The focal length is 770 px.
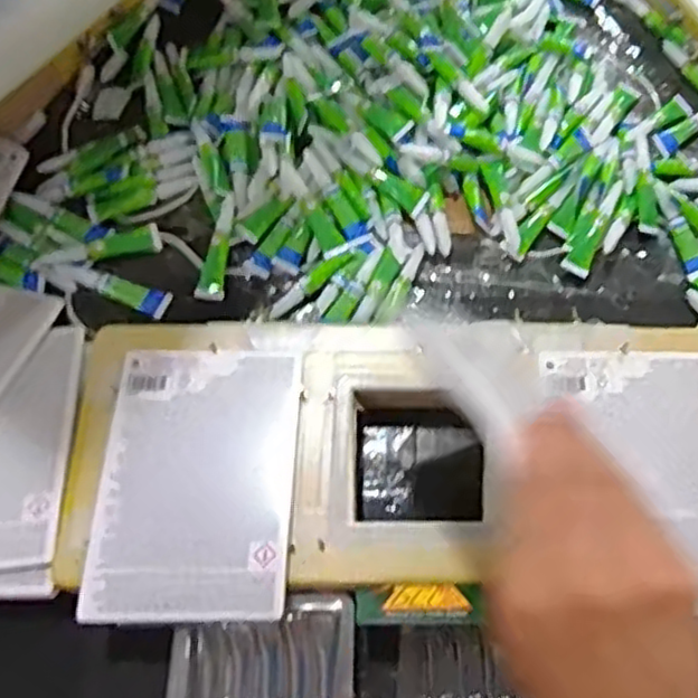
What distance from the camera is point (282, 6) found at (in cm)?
66.2

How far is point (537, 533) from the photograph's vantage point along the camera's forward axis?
10.35 inches

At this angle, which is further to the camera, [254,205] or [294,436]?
[254,205]

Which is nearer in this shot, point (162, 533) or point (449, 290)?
point (162, 533)

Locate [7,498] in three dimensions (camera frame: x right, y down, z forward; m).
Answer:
(-0.205, 0.091, 0.500)

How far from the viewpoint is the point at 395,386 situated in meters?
0.50

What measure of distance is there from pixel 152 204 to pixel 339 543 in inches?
12.02

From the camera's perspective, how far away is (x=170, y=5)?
2.312 ft

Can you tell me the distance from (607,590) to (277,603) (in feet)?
0.81

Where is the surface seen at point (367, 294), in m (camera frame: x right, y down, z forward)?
(0.015, -0.039, 0.560)

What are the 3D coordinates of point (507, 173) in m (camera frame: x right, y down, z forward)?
(0.122, -0.135, 0.584)

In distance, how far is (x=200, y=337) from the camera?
0.53 metres

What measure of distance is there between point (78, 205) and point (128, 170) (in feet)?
0.15

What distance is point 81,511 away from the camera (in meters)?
0.48

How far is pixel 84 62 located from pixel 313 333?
332mm

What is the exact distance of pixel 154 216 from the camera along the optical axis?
2.003 ft

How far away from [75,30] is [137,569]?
13.45 inches

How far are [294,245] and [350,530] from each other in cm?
22.6

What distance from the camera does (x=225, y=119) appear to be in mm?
628

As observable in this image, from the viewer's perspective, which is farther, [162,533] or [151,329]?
[151,329]

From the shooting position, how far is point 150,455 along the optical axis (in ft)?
1.62

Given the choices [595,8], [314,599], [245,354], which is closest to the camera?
[314,599]

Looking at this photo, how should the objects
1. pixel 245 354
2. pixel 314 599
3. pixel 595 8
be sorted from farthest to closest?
1. pixel 595 8
2. pixel 245 354
3. pixel 314 599
